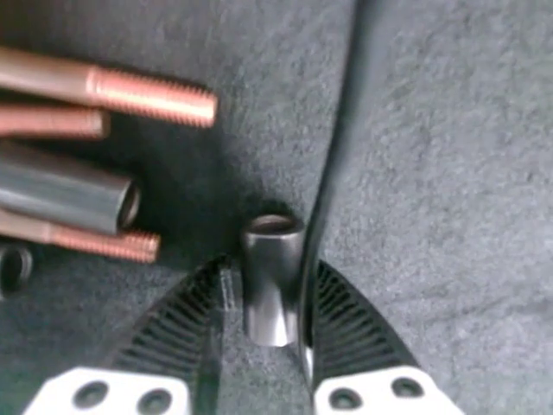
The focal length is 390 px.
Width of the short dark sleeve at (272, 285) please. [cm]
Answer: 1.5 cm
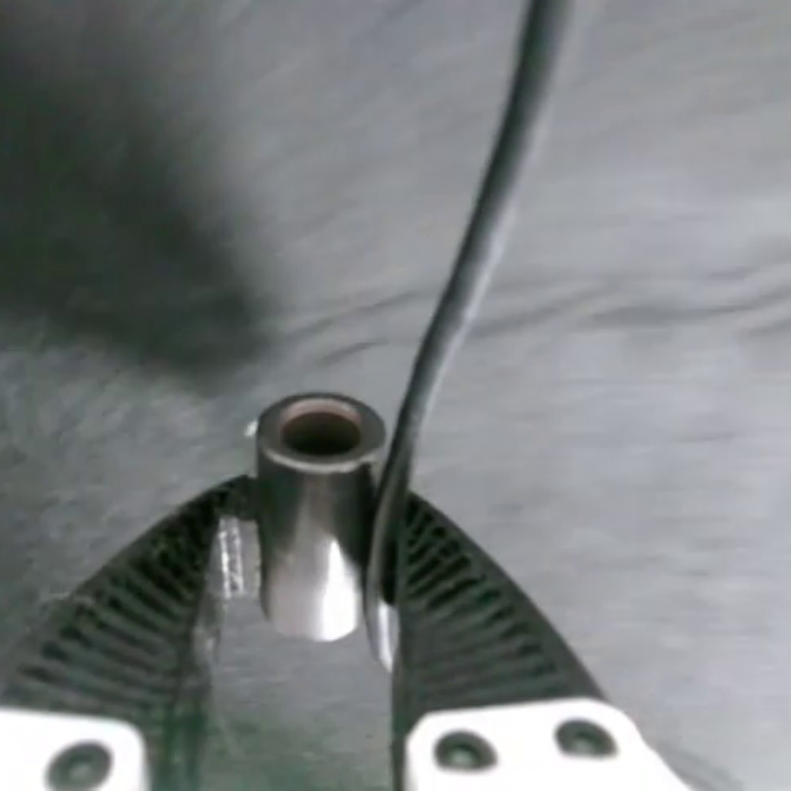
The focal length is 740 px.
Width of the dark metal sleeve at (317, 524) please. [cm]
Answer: 1.8 cm
